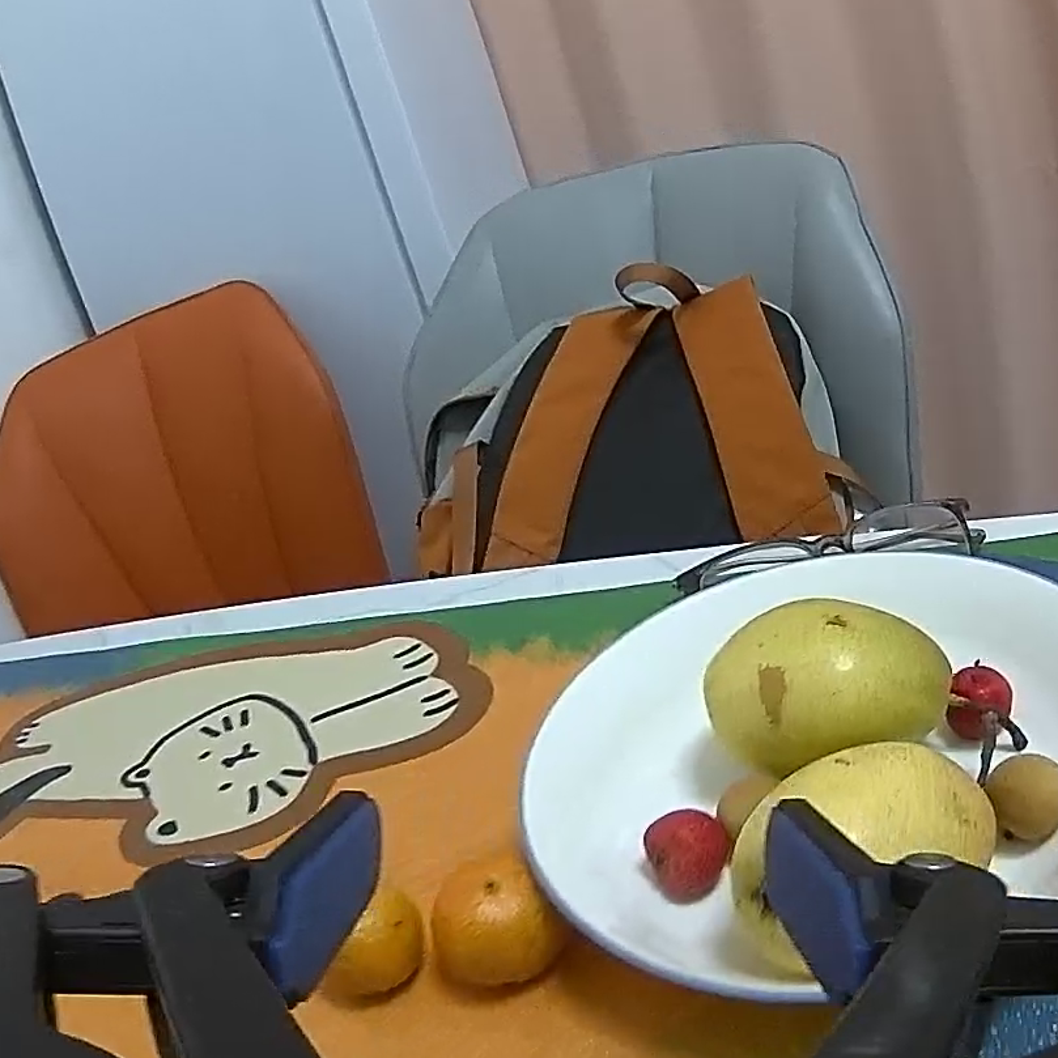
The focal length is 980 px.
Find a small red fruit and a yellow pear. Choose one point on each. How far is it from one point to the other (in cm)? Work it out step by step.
Small red fruit: at (687, 846), depth ≈ 28.3 cm
Yellow pear: at (818, 675), depth ≈ 28.8 cm
Gap in the image plane ≈ 6.5 cm
Depth gap = 28.8 - 28.3 = 0.5 cm
Distance = √(gap in the image plane² + depth gap²) = √(6.5² + 0.5²) = 6.5 cm
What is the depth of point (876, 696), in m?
0.28
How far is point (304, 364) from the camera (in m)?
1.05
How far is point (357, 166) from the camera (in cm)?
102.8
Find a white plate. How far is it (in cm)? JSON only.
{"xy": [621, 752], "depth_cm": 33.8}
